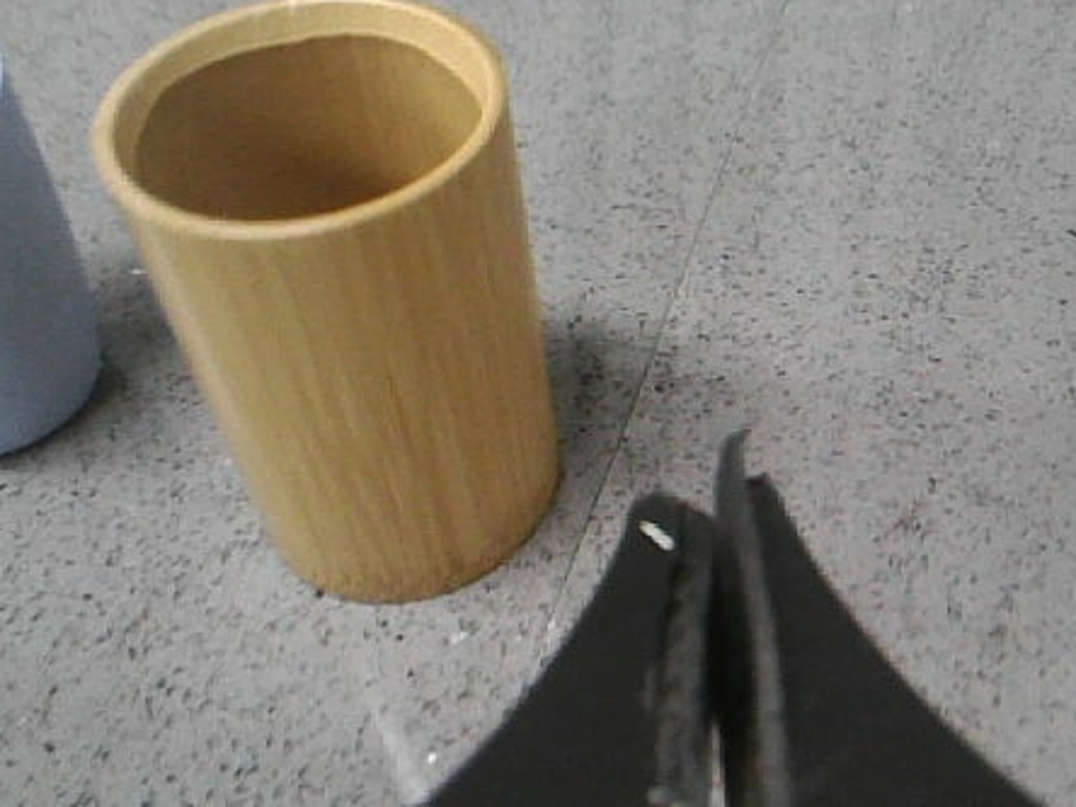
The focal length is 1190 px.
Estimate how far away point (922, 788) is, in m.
0.067
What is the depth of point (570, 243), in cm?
40.3
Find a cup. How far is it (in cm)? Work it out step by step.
Location: (308, 151)
Edges: (249, 7), (504, 557)
Size in the image = sqrt((504 - 249)^2 + (557 - 7)^2) = 606 px
Real size ≈ 14.8 cm
Distance from the camera = focal length * real size / size in the image = 1190 * 14.8 / 606 = 29.1 cm
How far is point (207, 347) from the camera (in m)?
0.244
